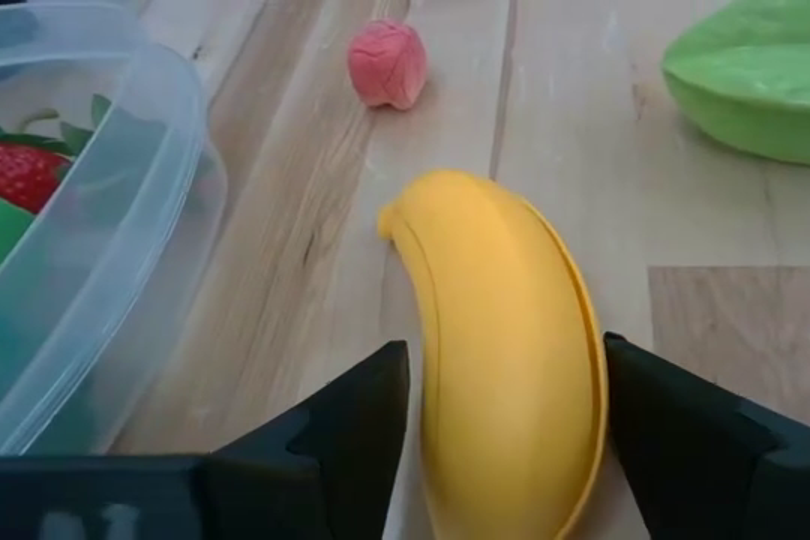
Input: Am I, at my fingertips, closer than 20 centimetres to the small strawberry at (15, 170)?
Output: yes
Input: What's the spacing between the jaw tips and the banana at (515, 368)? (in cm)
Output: 1.6 centimetres
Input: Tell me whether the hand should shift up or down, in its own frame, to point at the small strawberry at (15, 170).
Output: up
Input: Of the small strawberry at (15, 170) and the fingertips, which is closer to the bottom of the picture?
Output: the fingertips
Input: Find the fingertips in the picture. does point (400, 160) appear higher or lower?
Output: higher
